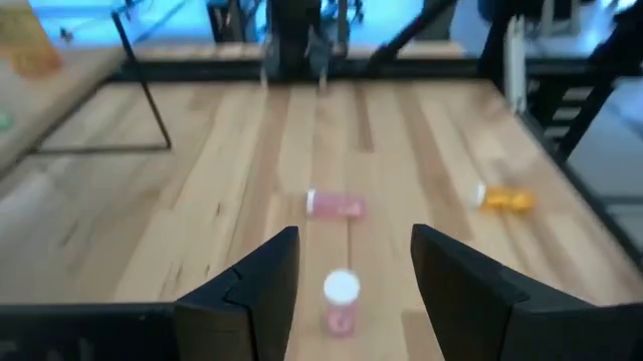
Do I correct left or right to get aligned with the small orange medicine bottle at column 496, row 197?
I'm going with right.
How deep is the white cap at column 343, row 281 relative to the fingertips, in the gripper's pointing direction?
10.2 centimeters forward.
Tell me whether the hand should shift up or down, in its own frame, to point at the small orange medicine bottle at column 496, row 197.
Move the gripper down.
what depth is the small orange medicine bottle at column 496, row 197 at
I'd say 36.6 centimeters.
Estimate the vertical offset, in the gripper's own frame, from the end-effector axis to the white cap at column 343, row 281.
Just 9.3 centimeters down.
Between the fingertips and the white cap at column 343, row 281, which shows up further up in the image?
In the image, the fingertips appear further up.
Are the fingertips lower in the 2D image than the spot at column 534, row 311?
No.
